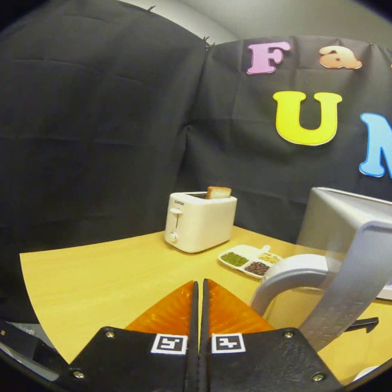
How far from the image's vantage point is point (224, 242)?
0.631 m

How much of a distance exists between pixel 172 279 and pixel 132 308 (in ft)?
0.420

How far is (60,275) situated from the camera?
30.8 cm

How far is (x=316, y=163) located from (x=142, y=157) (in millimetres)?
740

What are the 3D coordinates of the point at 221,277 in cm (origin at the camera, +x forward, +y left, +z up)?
(40.7, -5.6, -20.9)

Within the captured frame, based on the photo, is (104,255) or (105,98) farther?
(105,98)

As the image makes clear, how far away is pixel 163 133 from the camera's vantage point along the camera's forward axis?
91.8cm

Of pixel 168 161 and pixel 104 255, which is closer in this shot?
pixel 104 255

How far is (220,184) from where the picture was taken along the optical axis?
93.7 centimetres

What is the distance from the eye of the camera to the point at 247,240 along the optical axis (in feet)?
2.166

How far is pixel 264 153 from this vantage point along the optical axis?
2.660ft

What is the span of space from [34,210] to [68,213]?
0.149 meters

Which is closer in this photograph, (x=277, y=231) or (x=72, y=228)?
(x=72, y=228)

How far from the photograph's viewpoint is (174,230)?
0.529 meters

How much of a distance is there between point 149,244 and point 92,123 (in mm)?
564

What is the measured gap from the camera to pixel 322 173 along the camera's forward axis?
0.663 metres

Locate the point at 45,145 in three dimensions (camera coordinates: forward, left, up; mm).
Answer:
(539, 539, 212)

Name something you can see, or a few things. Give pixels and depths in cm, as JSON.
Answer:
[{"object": "desk", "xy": [100, 281], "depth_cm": 33.3}]
